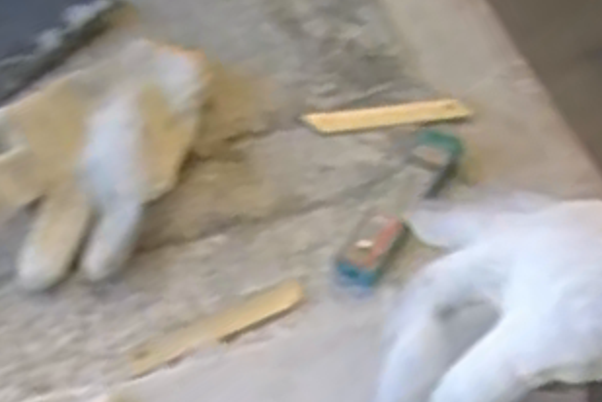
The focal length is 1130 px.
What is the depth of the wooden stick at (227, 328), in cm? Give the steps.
Edge pixels: (129, 370), (304, 288)
Real size ≈ 10.1 cm
Size in the image = √((304 − 129)² + (370 − 288)²) = 193 px
Distance = focal length × real size ÷ size in the image = 1130 × 10.1 ÷ 193 = 59.1 cm
